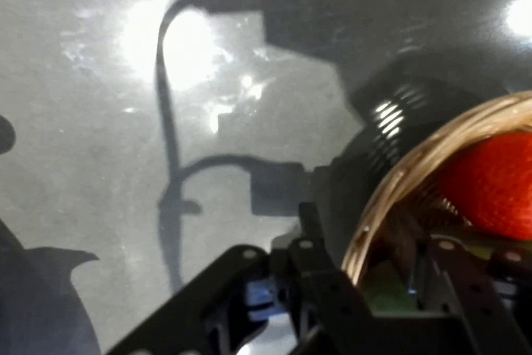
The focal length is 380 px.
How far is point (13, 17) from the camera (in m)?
0.17
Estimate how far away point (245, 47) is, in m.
0.18
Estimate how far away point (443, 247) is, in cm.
12.8
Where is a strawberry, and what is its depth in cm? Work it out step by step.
Location: (511, 179)
Opposite edges: (498, 234), (523, 132)
Span in the image = √((523 - 498)² + (234 - 132)²) = 105 px
True span ≈ 4.7 cm
Distance from the camera = focal length · true span / span in the image = 380 · 4.7 / 105 = 17.0 cm
